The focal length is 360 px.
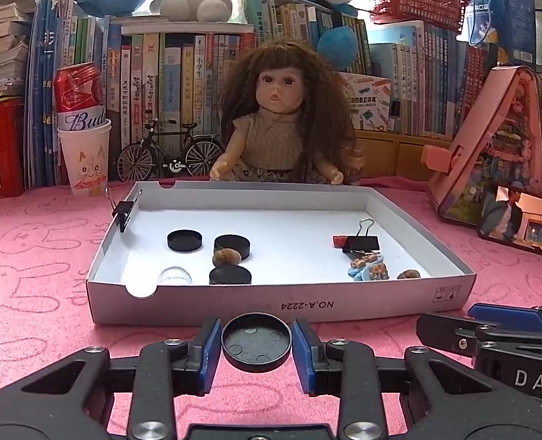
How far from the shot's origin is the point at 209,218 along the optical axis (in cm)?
41.0

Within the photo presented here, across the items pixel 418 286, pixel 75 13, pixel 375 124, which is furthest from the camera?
pixel 375 124

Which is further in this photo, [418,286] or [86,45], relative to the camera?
[86,45]

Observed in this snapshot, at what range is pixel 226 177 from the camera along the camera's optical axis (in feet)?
1.575

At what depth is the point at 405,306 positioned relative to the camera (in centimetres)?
26.3

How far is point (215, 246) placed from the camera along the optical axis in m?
0.327

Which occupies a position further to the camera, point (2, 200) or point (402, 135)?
point (402, 135)

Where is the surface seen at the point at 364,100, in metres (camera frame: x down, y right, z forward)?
(-0.209, 0.162, 0.591)

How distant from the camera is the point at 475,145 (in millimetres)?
436

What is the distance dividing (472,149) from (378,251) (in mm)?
227

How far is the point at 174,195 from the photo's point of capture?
42.7cm

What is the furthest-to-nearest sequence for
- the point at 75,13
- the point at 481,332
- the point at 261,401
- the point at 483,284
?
the point at 75,13 > the point at 483,284 > the point at 261,401 > the point at 481,332

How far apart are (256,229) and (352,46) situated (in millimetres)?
377

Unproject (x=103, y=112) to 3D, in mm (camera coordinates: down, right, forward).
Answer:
(-148, -224, 438)

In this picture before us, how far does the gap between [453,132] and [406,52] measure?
0.734 ft

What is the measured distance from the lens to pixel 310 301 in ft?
0.793

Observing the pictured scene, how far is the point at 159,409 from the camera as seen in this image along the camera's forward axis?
0.064 meters

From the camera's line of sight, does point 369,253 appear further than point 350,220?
No

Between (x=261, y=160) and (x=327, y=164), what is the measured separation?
0.301 feet

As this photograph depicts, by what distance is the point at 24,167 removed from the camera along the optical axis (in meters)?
0.463

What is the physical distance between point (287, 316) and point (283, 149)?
0.302 metres

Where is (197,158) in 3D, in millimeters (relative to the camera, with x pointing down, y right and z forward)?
(-96, -114, 552)

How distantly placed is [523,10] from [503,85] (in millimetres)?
426
